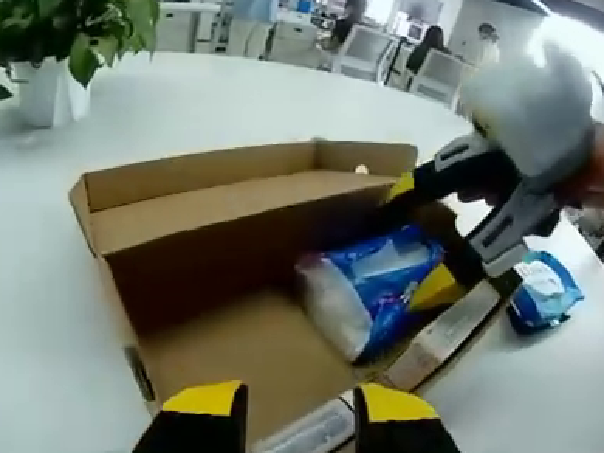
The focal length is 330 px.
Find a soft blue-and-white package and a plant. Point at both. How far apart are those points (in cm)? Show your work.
Soft blue-and-white package: pixel (360, 287), depth ~ 24.4 cm
Plant: pixel (81, 10), depth ~ 29.1 cm
Difference in the image plane ~ 49.6 cm
Depth difference = 29.1 - 24.4 = 4.7 cm
Total distance = sqrt(difference in the image plane**2 + depth difference**2) = sqrt(49.6**2 + 4.7**2) = 49.8 cm
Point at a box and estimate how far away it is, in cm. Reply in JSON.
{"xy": [199, 238], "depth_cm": 20.0}
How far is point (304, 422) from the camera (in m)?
0.176
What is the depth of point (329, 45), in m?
2.364
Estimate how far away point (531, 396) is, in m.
0.250
